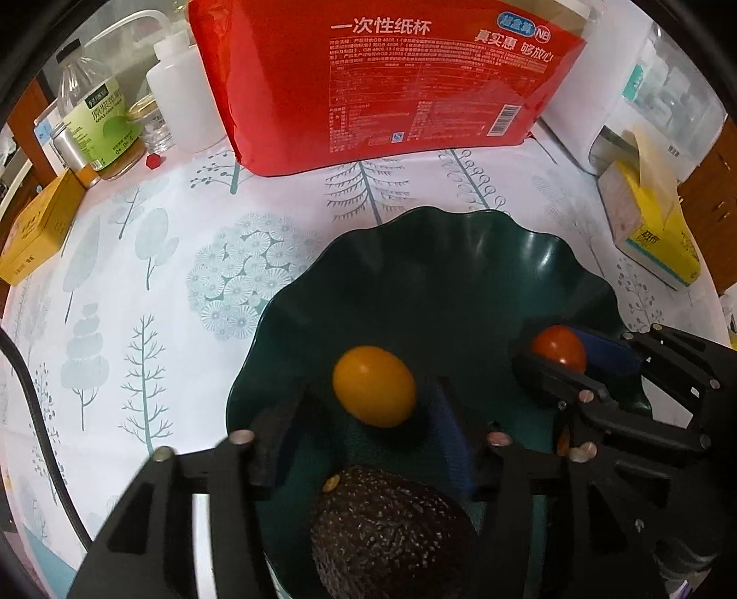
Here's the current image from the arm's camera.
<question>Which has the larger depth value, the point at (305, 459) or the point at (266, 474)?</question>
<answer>point at (305, 459)</answer>
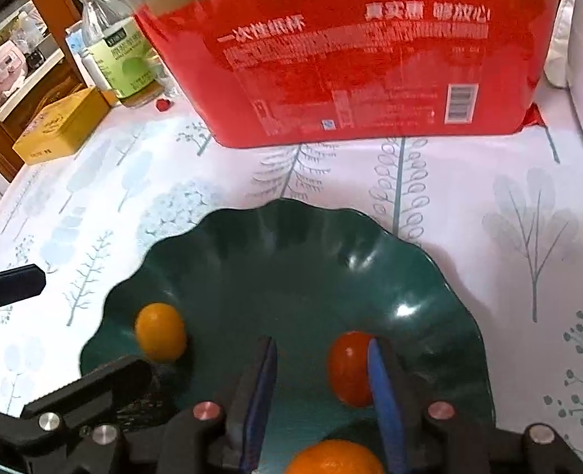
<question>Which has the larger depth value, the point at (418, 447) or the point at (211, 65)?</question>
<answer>point at (211, 65)</answer>
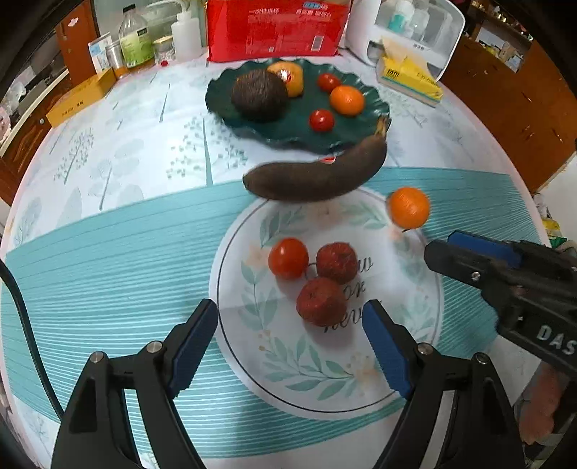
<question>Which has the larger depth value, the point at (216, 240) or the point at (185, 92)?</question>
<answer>point at (185, 92)</answer>
